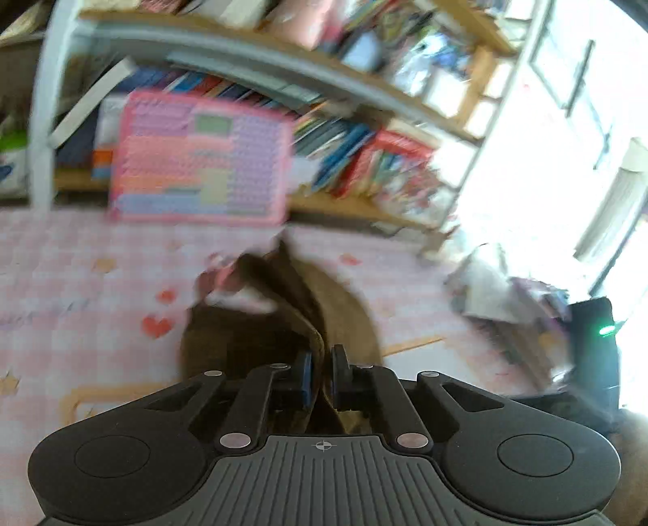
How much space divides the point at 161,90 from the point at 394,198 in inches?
23.13

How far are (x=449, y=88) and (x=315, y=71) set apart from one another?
29.0 centimetres

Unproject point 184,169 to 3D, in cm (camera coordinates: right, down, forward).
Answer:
(-22.7, -17.7, 42.9)

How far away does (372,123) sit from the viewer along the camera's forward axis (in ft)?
2.167

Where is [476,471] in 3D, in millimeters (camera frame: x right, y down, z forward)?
(30, 38, 46)

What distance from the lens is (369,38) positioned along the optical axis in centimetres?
41.1

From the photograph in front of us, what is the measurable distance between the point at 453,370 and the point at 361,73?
521 millimetres

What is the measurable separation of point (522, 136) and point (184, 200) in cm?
163.3

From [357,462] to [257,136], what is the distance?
21.19 inches

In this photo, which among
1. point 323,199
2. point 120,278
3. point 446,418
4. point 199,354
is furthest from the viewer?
point 323,199

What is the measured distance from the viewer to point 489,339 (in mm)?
508

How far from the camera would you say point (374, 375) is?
0.095 metres

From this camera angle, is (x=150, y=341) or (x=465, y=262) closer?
(x=150, y=341)

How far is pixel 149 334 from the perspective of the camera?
0.267m

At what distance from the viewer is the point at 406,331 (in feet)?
1.435

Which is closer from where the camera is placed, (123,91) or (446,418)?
(446,418)

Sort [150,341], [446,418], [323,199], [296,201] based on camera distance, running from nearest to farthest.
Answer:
[446,418], [150,341], [296,201], [323,199]

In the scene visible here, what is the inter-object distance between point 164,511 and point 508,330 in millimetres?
613

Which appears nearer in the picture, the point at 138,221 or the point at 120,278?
the point at 120,278

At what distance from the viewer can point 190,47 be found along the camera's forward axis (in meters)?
0.395

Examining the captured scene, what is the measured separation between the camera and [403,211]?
0.776 m

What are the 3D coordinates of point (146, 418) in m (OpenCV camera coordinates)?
(-0.045, 0.035, 0.061)

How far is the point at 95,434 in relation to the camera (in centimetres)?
5.0
